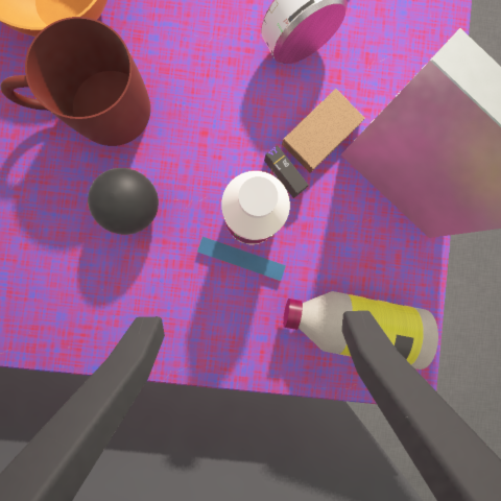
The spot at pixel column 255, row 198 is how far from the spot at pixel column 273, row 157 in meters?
0.12
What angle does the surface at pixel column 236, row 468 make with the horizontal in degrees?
90
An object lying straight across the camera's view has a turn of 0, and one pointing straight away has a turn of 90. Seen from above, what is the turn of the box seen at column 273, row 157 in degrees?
52
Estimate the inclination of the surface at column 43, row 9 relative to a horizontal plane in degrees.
1
